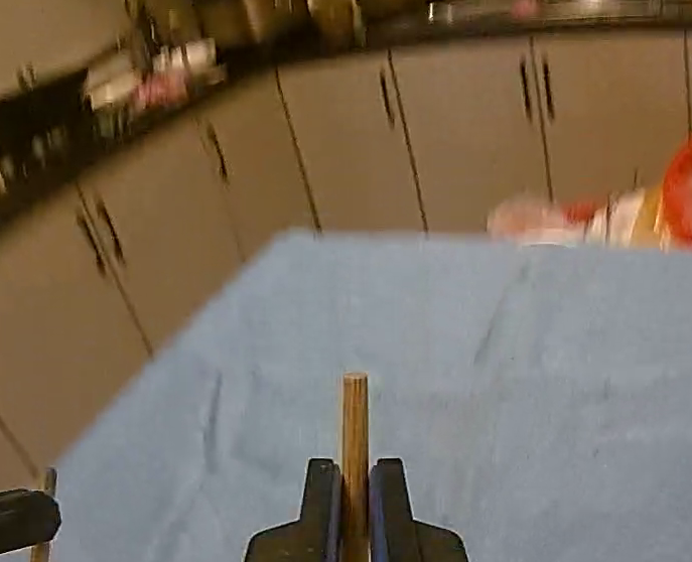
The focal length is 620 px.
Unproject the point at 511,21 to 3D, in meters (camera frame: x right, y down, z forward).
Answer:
(0.382, -0.608, 1.323)

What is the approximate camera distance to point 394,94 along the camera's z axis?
155.6cm

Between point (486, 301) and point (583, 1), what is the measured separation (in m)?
1.287

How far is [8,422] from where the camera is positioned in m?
1.004

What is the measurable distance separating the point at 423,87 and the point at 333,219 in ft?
1.732

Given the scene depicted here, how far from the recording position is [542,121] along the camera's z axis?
4.640ft

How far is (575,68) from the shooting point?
1306 mm

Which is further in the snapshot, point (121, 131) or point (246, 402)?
point (121, 131)

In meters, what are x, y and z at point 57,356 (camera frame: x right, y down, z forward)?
(-0.559, 0.140, 1.106)

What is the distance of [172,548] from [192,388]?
15.9 centimetres

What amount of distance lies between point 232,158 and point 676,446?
54.42 inches

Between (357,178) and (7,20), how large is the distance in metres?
1.118

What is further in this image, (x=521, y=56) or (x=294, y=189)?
(x=294, y=189)

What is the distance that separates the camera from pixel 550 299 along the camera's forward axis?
0.473 m

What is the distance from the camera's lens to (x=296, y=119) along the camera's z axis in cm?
172.7

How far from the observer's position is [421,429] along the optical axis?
0.384 metres

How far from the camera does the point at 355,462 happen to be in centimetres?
11.8

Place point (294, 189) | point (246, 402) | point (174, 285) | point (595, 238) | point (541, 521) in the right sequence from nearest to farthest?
point (541, 521) < point (246, 402) < point (595, 238) < point (174, 285) < point (294, 189)

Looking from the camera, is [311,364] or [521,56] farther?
[521,56]

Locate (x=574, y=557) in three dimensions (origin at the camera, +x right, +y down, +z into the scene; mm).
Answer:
(116, 139, 276)

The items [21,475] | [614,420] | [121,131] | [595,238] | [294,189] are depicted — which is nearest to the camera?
[614,420]

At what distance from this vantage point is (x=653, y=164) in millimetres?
1333

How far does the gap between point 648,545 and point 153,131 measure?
127.0 centimetres
